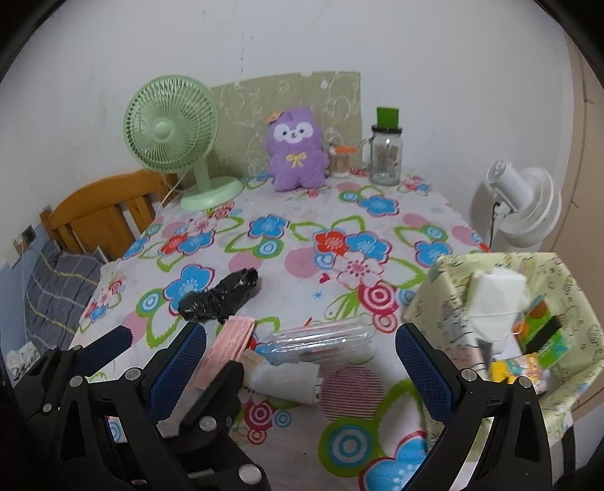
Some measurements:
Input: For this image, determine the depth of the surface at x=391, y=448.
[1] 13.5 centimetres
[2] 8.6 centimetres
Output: 1
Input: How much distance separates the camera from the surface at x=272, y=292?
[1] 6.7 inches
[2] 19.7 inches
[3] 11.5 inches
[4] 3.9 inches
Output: 3
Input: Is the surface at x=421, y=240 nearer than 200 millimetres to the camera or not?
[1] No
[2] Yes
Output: 1
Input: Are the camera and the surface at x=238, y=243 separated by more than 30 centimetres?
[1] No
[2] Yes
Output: 2
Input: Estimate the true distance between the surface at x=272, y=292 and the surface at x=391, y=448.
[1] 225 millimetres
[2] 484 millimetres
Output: 1
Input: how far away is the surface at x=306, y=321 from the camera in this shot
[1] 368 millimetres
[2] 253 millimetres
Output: 2
